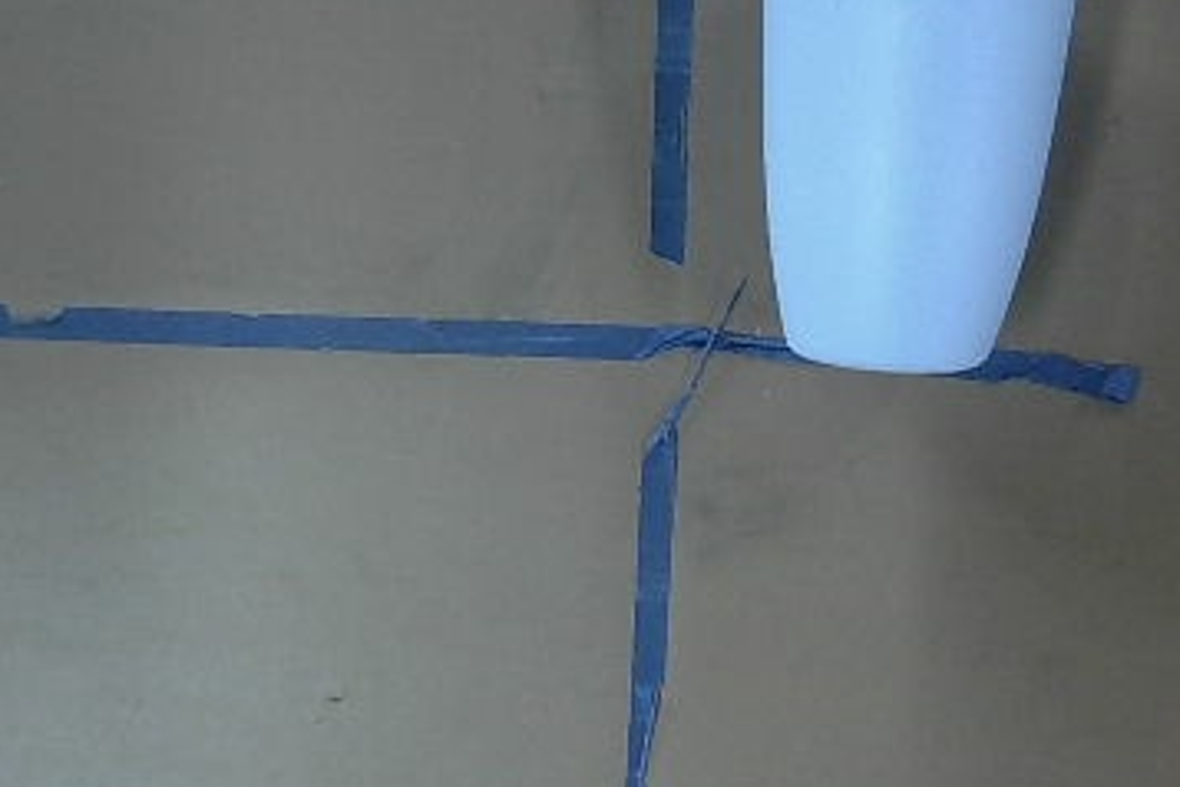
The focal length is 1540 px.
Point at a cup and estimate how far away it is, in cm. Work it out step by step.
Position in the image: (917, 38)
Endpoints: (765, 142), (1046, 152)
Span in the image = sqrt((1046 - 765)^2 + (152 - 142)^2) = 281 px
Actual span: about 6.9 cm
Depth = focal length * actual span / span in the image = 1540 * 6.9 / 281 = 37.8 cm
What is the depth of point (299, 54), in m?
0.430
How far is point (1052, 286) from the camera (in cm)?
43.5
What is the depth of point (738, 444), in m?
0.442
